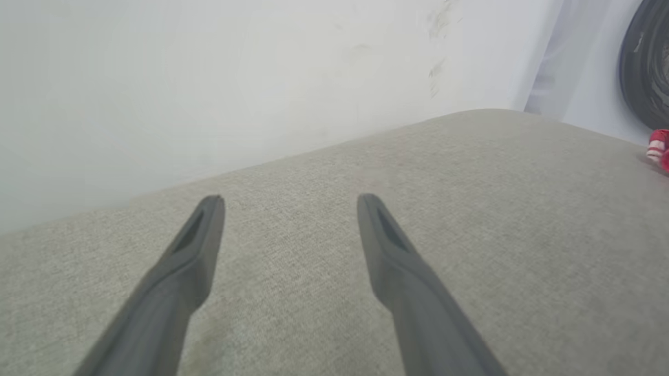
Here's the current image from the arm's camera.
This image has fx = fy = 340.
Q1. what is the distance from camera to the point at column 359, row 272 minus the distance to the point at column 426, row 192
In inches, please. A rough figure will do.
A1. -3

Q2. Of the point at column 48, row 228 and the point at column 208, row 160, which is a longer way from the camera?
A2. point at column 208, row 160

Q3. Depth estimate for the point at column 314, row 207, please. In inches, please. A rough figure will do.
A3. 9

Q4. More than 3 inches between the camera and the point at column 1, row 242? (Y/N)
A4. Y.

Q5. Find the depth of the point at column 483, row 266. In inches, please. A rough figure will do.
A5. 7

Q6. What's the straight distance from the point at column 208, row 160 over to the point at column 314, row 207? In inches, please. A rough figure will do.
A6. 10

